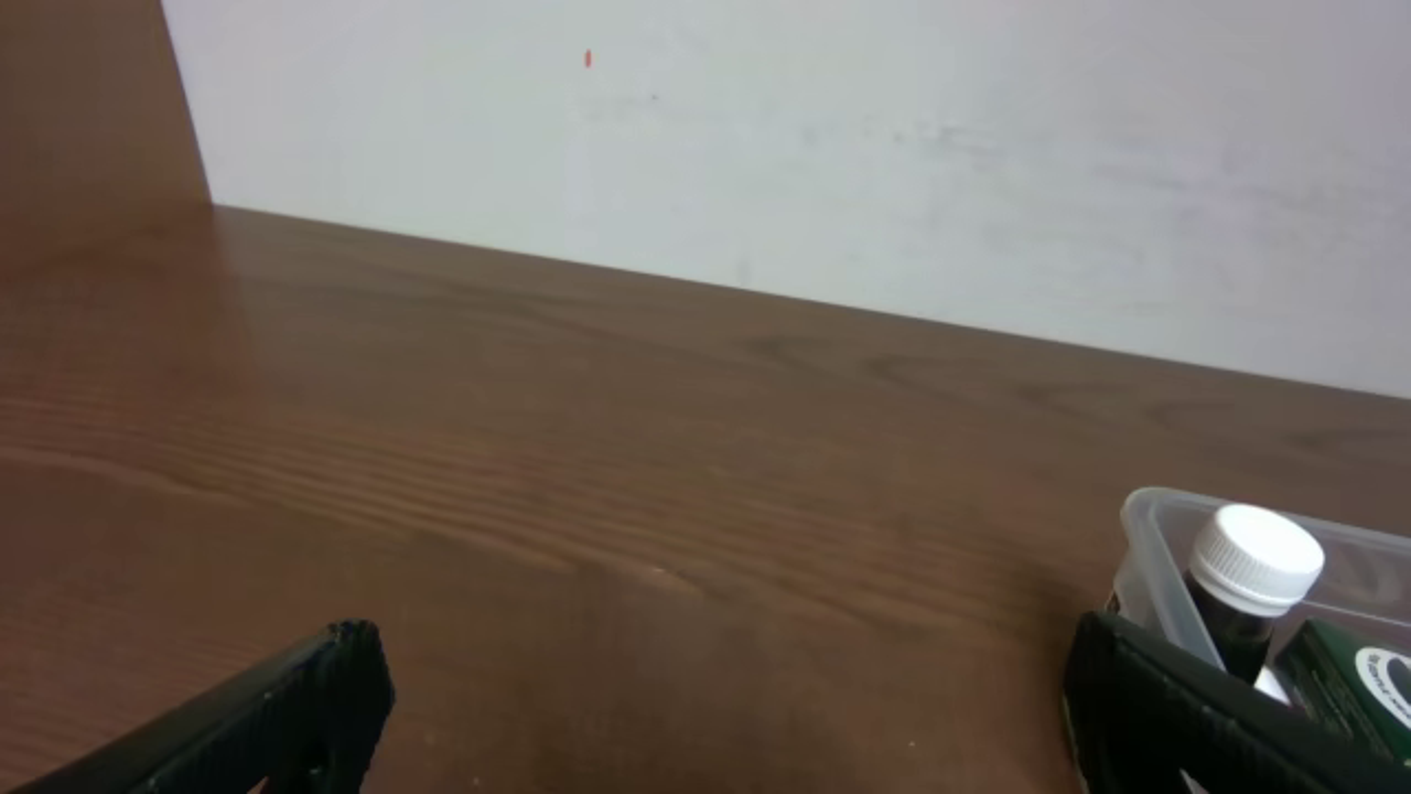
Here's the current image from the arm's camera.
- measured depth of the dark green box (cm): 23.0
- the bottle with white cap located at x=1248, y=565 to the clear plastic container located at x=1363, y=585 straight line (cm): 9.4
